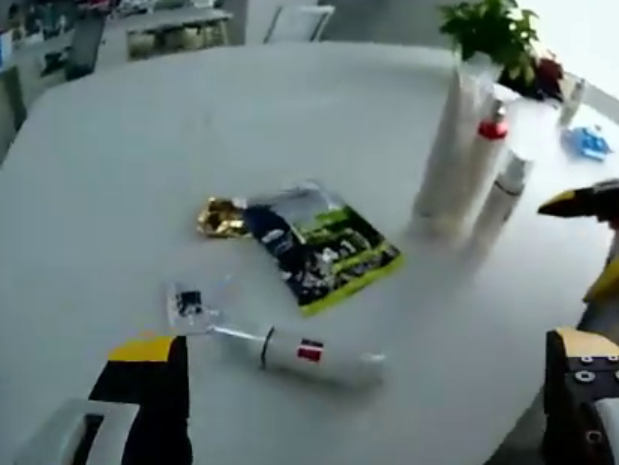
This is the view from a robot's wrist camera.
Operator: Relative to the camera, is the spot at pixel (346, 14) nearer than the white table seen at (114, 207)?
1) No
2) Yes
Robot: 1) No
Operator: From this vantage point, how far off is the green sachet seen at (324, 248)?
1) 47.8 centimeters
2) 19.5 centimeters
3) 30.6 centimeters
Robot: 3) 30.6 centimeters
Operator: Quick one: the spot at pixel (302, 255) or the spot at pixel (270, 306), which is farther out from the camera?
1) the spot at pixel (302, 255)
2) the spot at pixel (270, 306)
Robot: 1) the spot at pixel (302, 255)
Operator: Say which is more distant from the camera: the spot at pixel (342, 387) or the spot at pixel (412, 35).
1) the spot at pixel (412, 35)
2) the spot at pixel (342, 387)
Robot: 1) the spot at pixel (412, 35)
